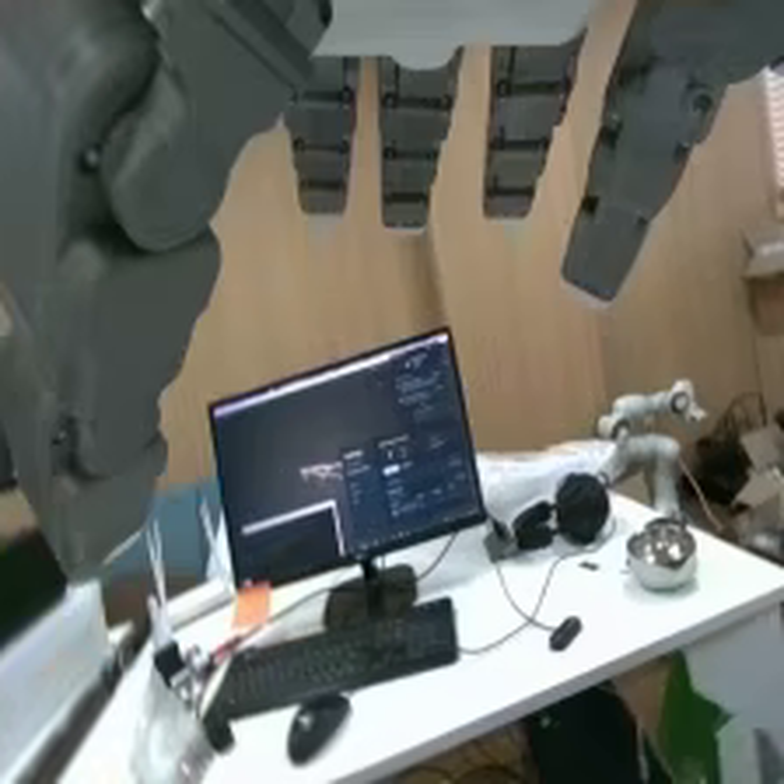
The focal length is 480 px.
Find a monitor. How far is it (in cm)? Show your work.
Position in the image: (362, 460)
Edge pixels: (220, 492), (468, 430)
Size in pixels = √((468 - 220)² + (492 - 430)²) = 256 px
Real size ≈ 54.2 cm
Depth = focal length · real size / size in pixels = 480 · 54.2 / 256 = 101.6 cm
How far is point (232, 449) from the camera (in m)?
1.04
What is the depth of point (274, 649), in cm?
94.1
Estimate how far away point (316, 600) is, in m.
1.11
